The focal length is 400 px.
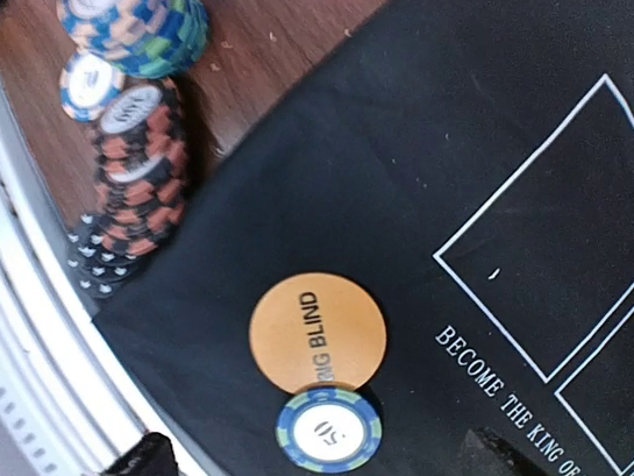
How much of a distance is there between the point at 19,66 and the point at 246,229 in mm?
172

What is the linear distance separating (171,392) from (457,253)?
126 millimetres

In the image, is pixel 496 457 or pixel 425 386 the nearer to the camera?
pixel 496 457

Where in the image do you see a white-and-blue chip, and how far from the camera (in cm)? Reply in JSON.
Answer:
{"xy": [90, 83], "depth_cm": 15.3}

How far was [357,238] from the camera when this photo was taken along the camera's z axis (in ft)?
0.439

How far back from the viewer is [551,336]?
128mm

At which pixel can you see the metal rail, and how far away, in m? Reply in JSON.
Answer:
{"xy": [5, 319], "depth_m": 0.173}

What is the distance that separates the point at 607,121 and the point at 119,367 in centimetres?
23.1

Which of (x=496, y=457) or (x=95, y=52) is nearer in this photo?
(x=496, y=457)

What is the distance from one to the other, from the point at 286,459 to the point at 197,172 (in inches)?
4.75

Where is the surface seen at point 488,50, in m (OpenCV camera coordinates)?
(0.060, -0.066, 0.120)

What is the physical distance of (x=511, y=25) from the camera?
117 millimetres

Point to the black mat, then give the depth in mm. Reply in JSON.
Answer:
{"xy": [482, 143], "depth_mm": 125}

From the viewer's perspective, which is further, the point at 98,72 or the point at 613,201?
the point at 98,72

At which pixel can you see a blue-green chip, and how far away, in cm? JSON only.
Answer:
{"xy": [329, 431], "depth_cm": 13.8}

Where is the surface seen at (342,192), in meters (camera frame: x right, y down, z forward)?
(0.009, -0.015, 0.132)

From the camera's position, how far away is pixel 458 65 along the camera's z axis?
122mm

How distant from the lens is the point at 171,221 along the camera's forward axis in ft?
0.438

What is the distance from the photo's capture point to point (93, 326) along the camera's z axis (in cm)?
15.0

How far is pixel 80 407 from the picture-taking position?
168mm

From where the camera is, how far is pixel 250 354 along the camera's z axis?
0.468ft
